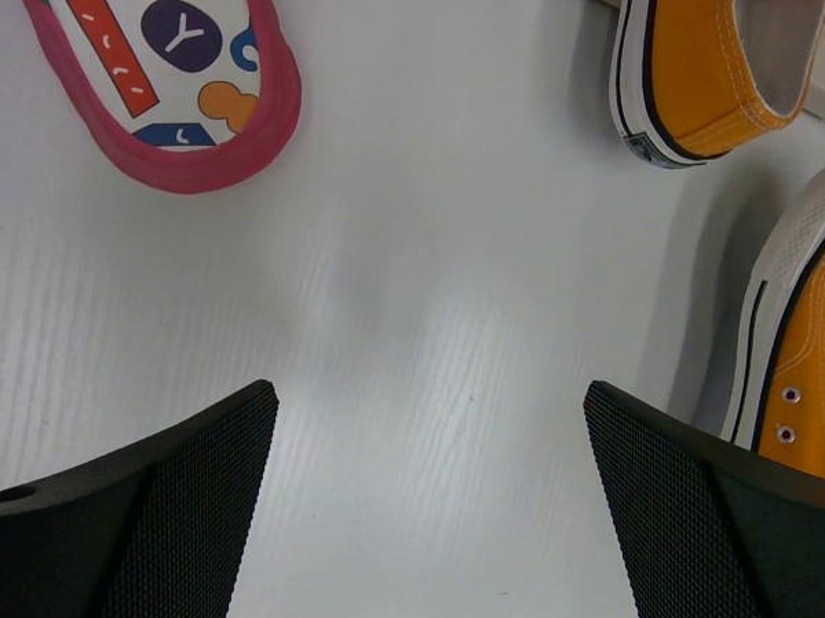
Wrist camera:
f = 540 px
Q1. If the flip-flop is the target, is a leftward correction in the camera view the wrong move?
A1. no

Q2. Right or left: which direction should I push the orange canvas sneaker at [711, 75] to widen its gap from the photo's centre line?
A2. right

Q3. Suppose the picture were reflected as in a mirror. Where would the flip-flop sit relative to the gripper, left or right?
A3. right

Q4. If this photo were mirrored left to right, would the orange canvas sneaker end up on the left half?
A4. yes

